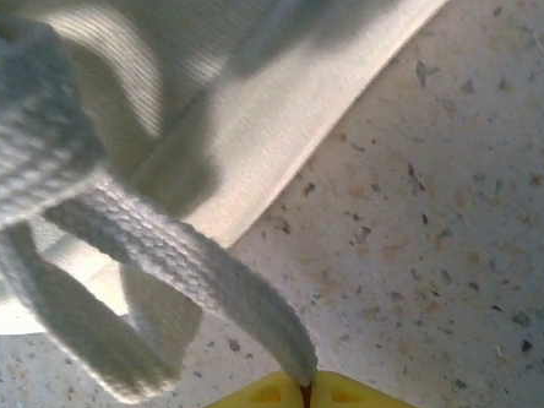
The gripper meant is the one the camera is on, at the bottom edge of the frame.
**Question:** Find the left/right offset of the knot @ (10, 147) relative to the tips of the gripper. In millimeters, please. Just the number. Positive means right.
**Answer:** -36

